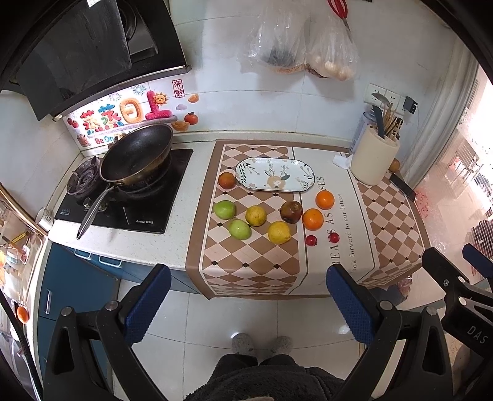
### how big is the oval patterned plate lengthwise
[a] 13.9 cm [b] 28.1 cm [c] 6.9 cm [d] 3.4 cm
b

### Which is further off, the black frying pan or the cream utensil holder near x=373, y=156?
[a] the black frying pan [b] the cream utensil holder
a

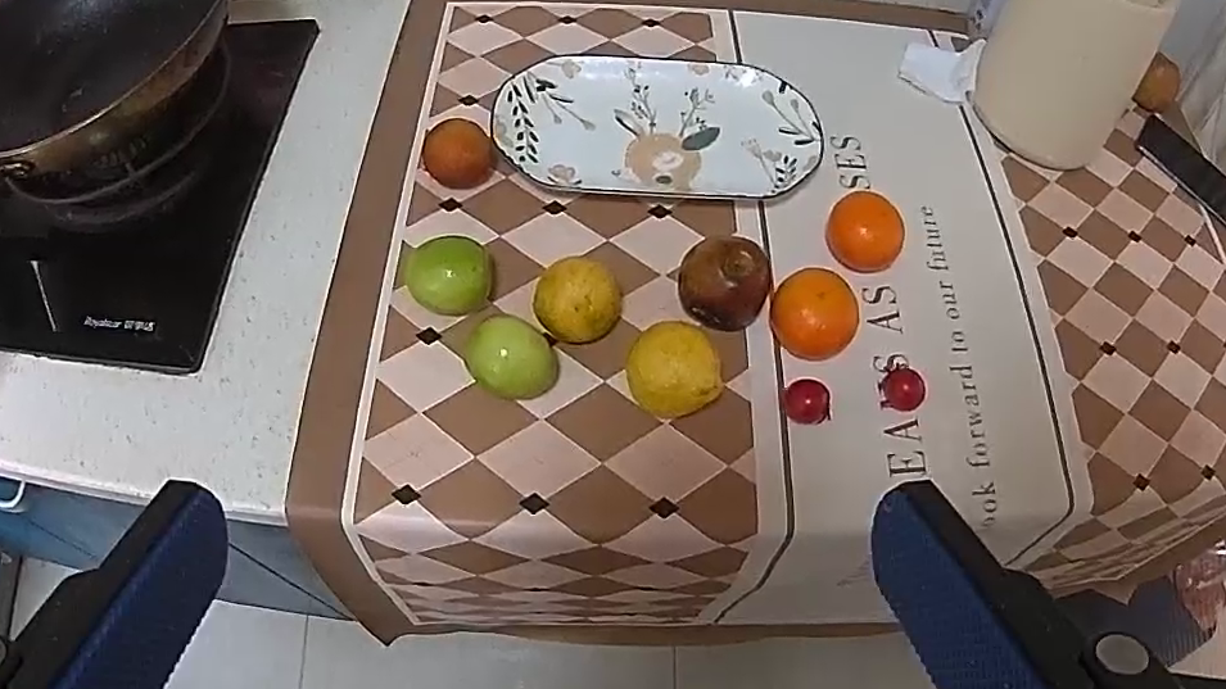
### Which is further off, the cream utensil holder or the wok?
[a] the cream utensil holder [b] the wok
b

